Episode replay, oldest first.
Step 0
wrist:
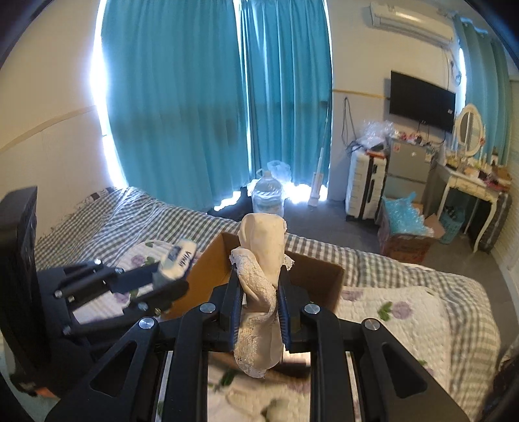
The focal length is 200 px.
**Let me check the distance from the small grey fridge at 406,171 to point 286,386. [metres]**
~1.69 metres.

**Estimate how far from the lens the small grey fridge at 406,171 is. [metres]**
~1.27 metres.

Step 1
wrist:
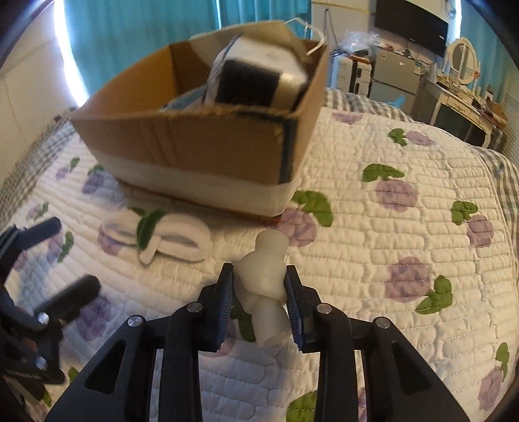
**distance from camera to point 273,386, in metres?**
~0.10 metres.

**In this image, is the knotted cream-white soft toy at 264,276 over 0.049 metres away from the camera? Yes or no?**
Yes.

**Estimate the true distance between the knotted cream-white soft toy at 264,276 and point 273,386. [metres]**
~0.08 metres.

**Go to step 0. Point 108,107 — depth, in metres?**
~0.72 metres.

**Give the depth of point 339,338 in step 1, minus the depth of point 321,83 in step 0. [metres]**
-1.55 metres.

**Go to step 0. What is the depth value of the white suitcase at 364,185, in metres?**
~1.48 metres.

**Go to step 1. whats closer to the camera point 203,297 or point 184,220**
Point 203,297.

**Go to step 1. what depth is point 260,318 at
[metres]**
~0.09 metres.

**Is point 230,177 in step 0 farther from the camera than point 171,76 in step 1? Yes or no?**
Yes.

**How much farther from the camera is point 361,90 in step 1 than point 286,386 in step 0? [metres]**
0.92 metres.

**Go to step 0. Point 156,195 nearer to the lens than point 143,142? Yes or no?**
No.

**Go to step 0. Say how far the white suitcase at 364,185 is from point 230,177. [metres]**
~1.29 metres.

